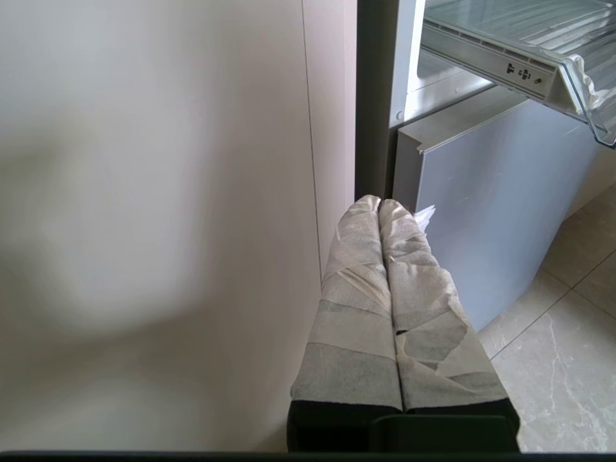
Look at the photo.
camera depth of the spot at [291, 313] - 68.0 cm
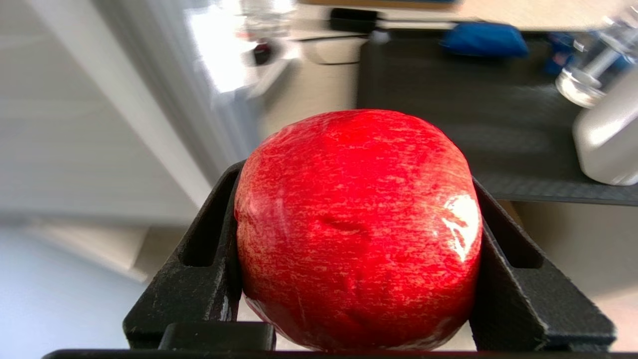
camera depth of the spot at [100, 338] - 88.5 cm
